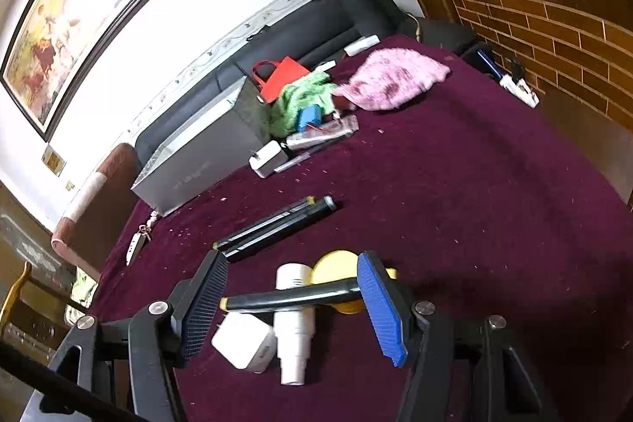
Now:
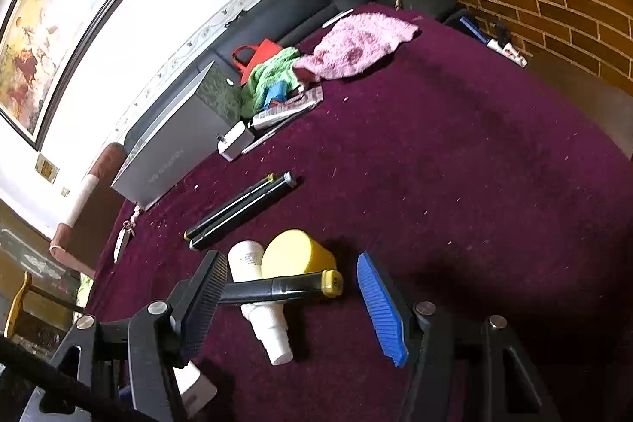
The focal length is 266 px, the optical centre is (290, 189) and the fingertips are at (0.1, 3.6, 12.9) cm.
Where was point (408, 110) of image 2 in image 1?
[441, 147]
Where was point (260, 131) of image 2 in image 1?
[294, 152]
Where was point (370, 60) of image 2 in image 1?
[406, 97]
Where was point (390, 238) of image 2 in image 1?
[428, 262]
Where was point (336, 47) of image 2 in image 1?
[375, 80]
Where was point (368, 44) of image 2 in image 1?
[404, 80]
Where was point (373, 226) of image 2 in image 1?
[412, 250]
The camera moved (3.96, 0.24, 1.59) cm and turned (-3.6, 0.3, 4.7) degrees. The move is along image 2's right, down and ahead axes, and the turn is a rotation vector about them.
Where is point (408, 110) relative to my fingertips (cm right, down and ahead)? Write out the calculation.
In image 1: (441, 147)
Lens distortion: too large to triangulate
Estimated depth ≈ 21.0 cm
Right of the camera ≈ 10.4 cm
Down from the camera ≈ -7.0 cm
From the fingertips = (right, down, depth) − fingertips = (10.4, -7.0, 21.0) − (0.1, 3.6, 12.9) = (10.3, -10.6, 8.1) cm
Between the fingers? no
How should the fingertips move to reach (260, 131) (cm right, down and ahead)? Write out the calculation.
In image 1: (294, 152)
Lens distortion: small
Corrected for the turn = (294, 152) rotated by (3.6, -0.3, -4.7) degrees = (289, 135)
Shift in x = 289 − 260 = 29 px
Pixels from centre = 289 − 290 = -1 px
Depth = (focal length × move right − pixels from centre × move ahead) ÷ shift = (266 × 3.96 − (-1) × 1.59) ÷ 29 = (1053.36 − (-1.59)) ÷ 29 = 1054.95 ÷ 29 = 36.4 cm
Right of the camera ≈ -4.2 cm
Down from the camera ≈ -8.1 cm
From the fingertips = (right, down, depth) − fingertips = (-4.2, -8.1, 36.4) − (0.1, 3.6, 12.9) = (-4.3, -11.7, 23.5) cm
Between the fingers? no
